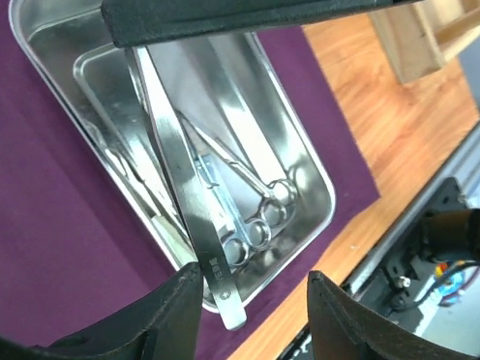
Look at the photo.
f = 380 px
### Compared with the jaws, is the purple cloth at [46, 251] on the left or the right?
left

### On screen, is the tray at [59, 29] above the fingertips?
yes

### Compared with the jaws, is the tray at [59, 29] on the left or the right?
left

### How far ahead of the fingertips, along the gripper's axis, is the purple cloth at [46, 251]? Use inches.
2in

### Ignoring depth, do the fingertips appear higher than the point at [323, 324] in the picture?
yes

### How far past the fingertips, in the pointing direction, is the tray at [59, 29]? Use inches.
7in

